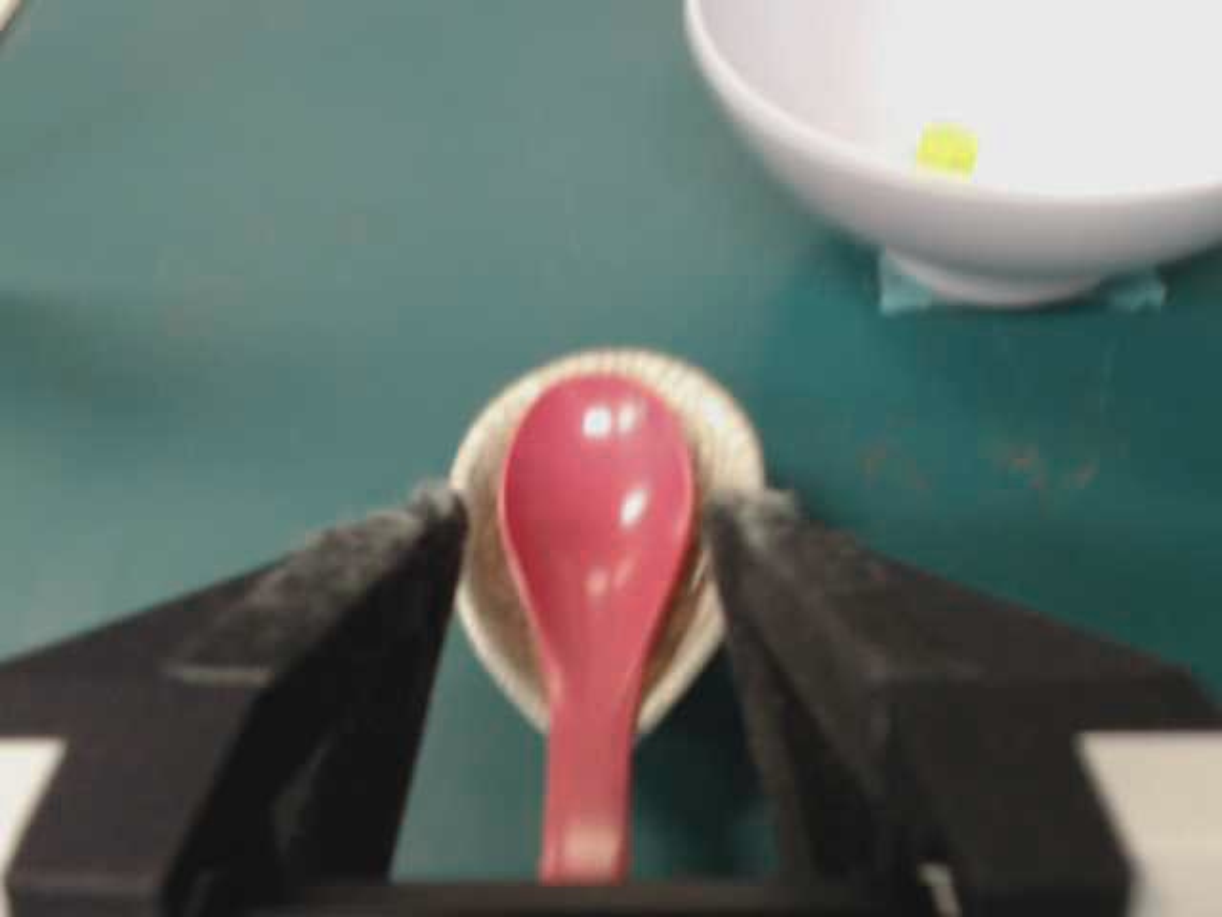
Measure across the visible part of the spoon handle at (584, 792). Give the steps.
Real size ≈ 1.3 cm
Edges: (547, 790), (627, 795)
Size in pixels = √((627 - 547)² + (795 - 790)²) = 80 px
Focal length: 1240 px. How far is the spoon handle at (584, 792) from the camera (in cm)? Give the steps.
Depth = focal length · real size / size in pixels = 1240 · 1.3 / 80 = 20.1 cm
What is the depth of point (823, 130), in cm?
31.7
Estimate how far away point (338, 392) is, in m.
0.313
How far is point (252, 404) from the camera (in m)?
0.314
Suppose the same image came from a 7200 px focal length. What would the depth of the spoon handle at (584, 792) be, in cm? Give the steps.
Depth = focal length · real size / size in pixels = 7200 · 1.3 / 80 = 117.0 cm
